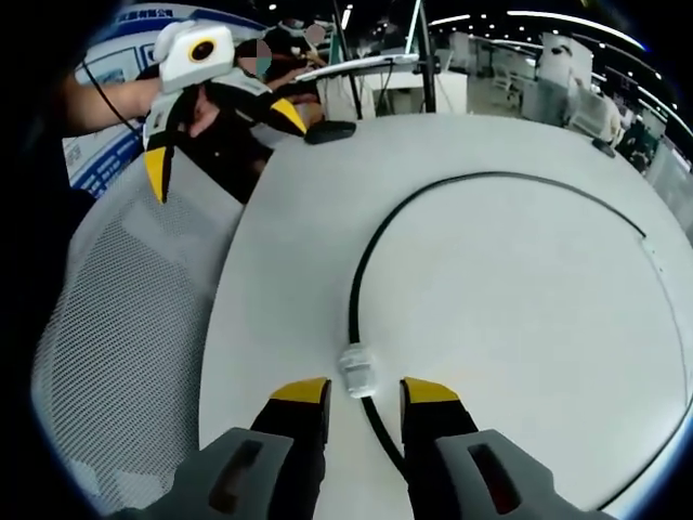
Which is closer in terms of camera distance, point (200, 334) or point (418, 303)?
point (418, 303)

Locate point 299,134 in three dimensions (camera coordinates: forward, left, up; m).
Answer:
(0.194, 0.057, 0.133)

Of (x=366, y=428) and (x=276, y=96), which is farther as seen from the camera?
(x=276, y=96)

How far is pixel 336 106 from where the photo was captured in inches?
52.99

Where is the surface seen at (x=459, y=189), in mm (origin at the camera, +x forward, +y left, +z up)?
(236, -120, 93)

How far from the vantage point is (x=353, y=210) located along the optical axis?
0.24m

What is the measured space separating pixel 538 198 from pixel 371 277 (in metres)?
0.24

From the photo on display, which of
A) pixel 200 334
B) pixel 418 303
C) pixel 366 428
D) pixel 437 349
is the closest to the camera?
pixel 366 428

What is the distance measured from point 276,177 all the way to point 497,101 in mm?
4667

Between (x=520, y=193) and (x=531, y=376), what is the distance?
0.22 metres

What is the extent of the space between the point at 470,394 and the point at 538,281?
0.374ft

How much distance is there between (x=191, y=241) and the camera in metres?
0.22

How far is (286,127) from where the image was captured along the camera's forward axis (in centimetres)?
18.8

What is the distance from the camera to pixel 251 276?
20.4cm

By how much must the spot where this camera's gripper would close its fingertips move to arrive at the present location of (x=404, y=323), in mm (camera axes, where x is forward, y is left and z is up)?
(28, -29, 24)

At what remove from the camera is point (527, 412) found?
95 mm

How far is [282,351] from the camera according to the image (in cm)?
15.4

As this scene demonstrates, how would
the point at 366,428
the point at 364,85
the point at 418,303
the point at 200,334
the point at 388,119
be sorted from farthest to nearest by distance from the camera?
the point at 364,85 → the point at 388,119 → the point at 200,334 → the point at 418,303 → the point at 366,428

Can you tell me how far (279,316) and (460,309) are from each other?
0.14 metres

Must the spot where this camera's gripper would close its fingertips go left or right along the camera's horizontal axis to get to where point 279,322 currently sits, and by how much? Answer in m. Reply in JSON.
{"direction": "left", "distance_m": 0.064}

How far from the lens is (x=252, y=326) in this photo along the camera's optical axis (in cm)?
17.1

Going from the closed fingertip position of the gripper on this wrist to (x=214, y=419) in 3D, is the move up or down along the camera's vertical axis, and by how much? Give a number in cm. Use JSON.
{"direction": "down", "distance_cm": 5.5}

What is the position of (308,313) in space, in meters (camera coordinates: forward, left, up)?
(0.171, 0.037, -0.034)

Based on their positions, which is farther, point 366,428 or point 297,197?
point 297,197

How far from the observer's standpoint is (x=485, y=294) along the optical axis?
15.5 cm

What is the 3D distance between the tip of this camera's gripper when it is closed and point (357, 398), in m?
0.02

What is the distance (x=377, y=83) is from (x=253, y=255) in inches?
66.52
